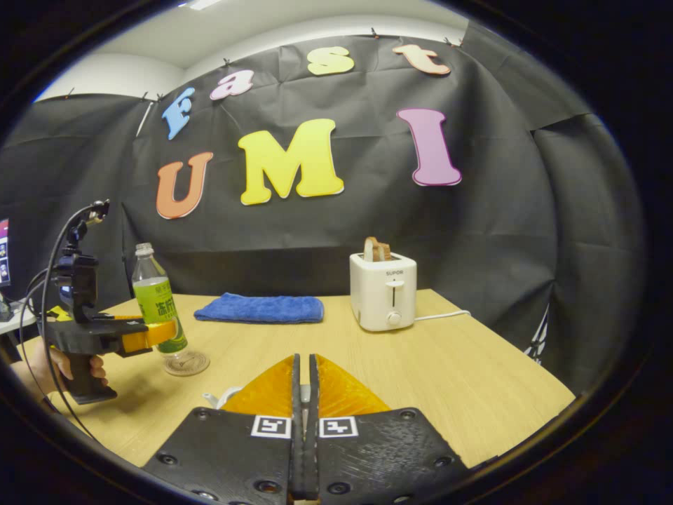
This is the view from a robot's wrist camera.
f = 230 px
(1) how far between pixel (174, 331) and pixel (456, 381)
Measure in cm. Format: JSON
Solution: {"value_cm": 41.9}
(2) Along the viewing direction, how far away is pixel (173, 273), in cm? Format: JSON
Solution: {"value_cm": 75.4}
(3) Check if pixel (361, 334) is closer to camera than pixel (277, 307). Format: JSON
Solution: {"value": true}
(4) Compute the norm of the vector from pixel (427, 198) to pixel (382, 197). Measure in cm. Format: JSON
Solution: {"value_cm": 13.8}
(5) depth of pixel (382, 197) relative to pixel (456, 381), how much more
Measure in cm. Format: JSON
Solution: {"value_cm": 40.3}
